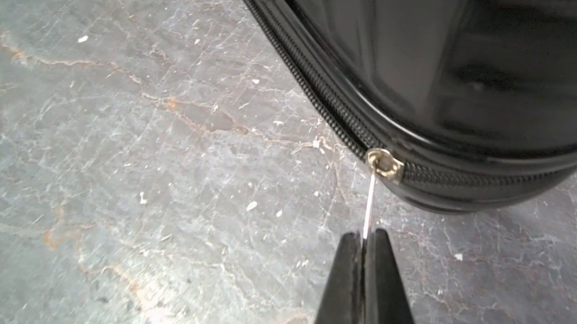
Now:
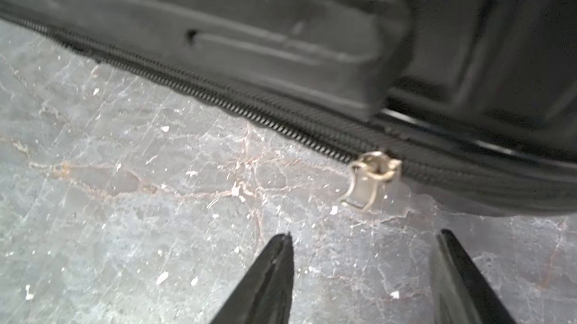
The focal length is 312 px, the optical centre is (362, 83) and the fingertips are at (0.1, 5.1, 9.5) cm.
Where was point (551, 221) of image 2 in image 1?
out of view
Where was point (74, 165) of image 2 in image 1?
[179, 101]
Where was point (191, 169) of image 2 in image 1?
[277, 119]
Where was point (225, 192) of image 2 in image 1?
[307, 143]
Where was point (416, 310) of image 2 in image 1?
[477, 273]
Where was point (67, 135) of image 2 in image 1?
[173, 75]
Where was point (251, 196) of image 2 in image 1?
[330, 150]
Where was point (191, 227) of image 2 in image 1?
[277, 168]
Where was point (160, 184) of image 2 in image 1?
[251, 128]
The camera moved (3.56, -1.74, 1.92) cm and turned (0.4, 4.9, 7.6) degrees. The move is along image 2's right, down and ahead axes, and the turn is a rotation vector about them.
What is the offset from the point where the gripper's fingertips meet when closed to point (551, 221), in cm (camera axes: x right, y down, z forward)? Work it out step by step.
In image 1: out of view, so can't triangulate
Depth by eye ≈ 18.3 cm
Right of the camera ≈ 11.1 cm
Down from the camera ≈ 7.6 cm
From the fingertips = (right, down, depth) − fingertips = (11.1, 7.6, 18.3) − (0.1, 5.1, 9.5) = (11.0, 2.5, 8.8) cm
Would the fingertips close on that exact spot? no
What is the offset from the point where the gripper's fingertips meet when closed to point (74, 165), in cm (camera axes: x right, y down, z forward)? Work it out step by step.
In image 1: (179, 101)
Lens distortion: small
With the camera's turn undone = (179, 101) rotated by (-0.4, -4.9, -7.6) degrees = (146, 132)
Disparity in x = 146 − 74 = 72 px
Pixels from centre = 146 − 362 = -216 px
Depth = (focal length × move right − pixels from centre × move ahead) / disparity = (312 × 3.56 − (-216) × 1.92) / 72 = (1110.72 − (-414.72)) / 72 = 1525.44 / 72 = 21.2 cm
Right of the camera ≈ -19.6 cm
Down from the camera ≈ 5.2 cm
From the fingertips = (right, down, depth) − fingertips = (-19.6, 5.2, 21.2) − (0.1, 5.1, 9.5) = (-19.7, 0.1, 11.7) cm
Would the fingertips close on that exact spot? no
